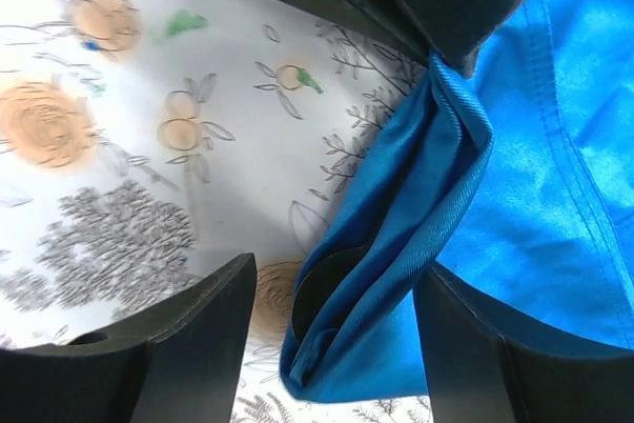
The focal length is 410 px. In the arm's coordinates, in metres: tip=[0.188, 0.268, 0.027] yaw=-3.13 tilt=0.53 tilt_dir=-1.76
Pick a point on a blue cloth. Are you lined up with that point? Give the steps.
Blue cloth: pixel (564, 235)
Spot straight below the gripper: (333, 264)
Offset right in the picture ≈ 0.092 m
Offset up in the picture ≈ 0.005 m
Picture right, in the arm's axes = (cos(yaw), sin(yaw)) = (cos(-3.13), sin(-3.13)) = (-1.000, -0.012)
Picture up, in the arm's axes = (-sin(yaw), cos(yaw)) = (0.012, -1.000)
Move = offset right × picture right + offset up × picture up = 0.092 × (-1.000, -0.012) + 0.005 × (0.012, -1.000) = (-0.092, -0.006) m
Goal = tip + move = (0.188, 0.268) + (-0.092, -0.006) = (0.096, 0.262) m
Length of the move = √((-0.092)² + (-0.006)²) = 0.092 m
Lined up (within 0.02 m)? 0.092 ≥ 0.02, so no
